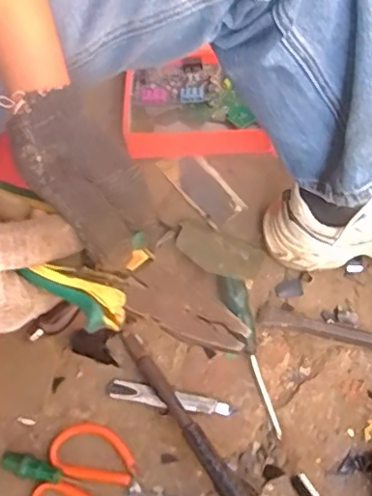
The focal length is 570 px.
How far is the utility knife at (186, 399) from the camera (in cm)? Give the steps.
Opposite edges: (106, 386), (233, 413)
Real size across the view ≈ 14.1 cm
Apparent size = √((233 - 106)² + (413 - 386)²) = 130 px
Distance from the camera = focal length × real size / apparent size = 570 × 14.1 / 130 = 61.8 cm
